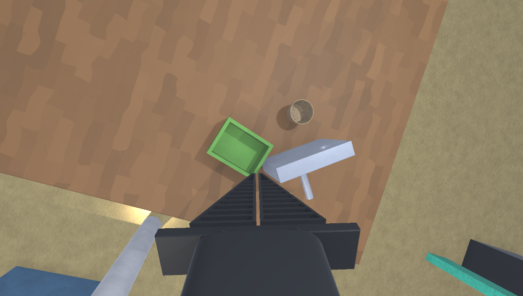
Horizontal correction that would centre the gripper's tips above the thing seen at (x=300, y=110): 6 inches
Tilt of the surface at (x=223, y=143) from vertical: 90°
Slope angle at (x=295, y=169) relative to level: 0°
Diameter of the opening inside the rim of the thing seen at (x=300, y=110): 2 inches
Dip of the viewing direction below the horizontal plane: 77°
